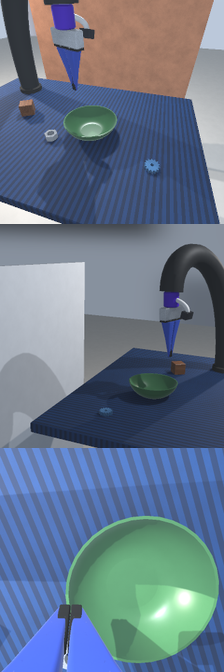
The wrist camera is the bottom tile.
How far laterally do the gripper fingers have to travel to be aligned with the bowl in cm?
The horizontal offset in the image from the tool tip to the bowl is 8.6 centimetres right.
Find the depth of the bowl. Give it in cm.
Relative to the camera, the bowl sits at a depth of 25.5 centimetres.
